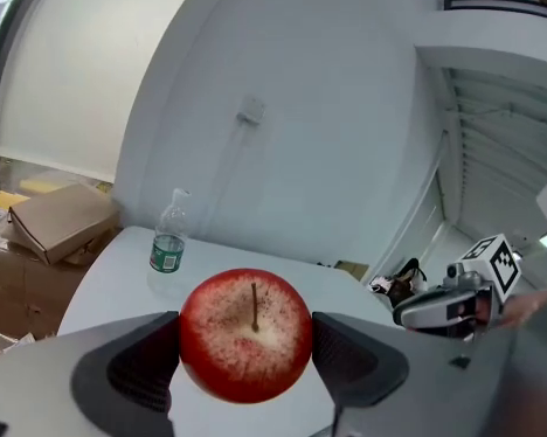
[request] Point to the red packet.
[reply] This image doesn't seem to have a red packet in it.
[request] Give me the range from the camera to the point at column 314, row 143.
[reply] The camera is separated from the point at column 314, row 143 by 73.8 cm.
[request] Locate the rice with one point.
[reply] I can't see the rice here.
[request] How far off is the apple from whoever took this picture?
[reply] The estimated depth of the apple from the camera is 6.6 cm.
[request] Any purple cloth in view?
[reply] No
